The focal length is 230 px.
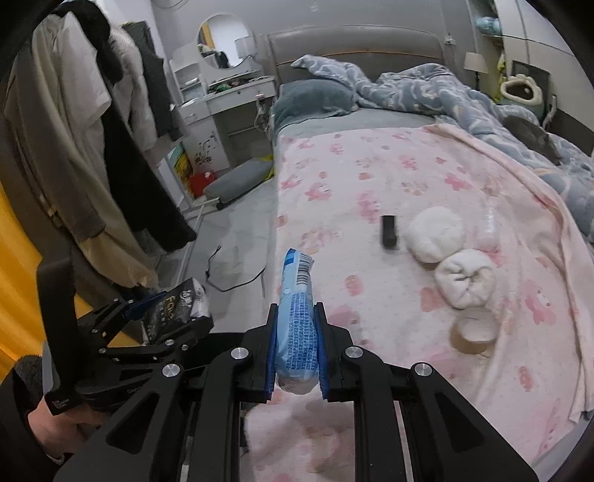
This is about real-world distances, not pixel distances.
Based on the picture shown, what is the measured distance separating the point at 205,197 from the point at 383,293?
1.481 meters

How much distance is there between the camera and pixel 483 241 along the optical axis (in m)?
0.234

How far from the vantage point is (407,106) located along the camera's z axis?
74.9cm

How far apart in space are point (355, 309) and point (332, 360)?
0.154 metres

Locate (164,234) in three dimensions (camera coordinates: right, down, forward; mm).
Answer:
(-413, -48, 629)

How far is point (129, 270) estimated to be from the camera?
0.534 m

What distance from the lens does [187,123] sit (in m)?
1.320

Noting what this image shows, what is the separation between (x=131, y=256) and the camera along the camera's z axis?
1.716 feet

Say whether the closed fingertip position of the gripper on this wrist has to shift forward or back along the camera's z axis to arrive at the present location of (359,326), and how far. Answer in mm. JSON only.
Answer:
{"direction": "forward", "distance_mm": 75}

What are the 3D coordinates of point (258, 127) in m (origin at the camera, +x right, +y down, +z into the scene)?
(-0.295, -0.948, 1.568)

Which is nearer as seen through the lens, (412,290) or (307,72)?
(412,290)

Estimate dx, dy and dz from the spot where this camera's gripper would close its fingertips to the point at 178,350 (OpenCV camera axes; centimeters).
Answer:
(-9.2, 4.1, 1.8)

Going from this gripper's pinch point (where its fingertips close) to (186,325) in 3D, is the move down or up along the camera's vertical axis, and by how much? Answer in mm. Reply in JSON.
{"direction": "down", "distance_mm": 29}

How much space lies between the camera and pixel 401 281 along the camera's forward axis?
0.231 metres

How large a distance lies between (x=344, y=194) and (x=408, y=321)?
9.71 inches

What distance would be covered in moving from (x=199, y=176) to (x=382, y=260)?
1582 millimetres

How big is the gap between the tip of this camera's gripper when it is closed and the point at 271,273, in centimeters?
19.2

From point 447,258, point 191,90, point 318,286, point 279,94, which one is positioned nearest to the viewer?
point 447,258

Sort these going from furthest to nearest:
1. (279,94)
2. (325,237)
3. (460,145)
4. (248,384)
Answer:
(279,94) → (460,145) → (325,237) → (248,384)

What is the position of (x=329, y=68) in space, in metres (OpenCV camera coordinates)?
(0.188, -1.029, 0.981)

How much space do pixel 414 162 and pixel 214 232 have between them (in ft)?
3.411

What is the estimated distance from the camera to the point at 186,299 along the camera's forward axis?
192 mm

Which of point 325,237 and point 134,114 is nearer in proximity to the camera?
point 325,237

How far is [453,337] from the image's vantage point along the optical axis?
0.529 feet

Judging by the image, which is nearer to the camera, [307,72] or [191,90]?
[307,72]

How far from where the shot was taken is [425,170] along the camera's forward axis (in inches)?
15.37

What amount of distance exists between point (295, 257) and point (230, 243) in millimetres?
1005
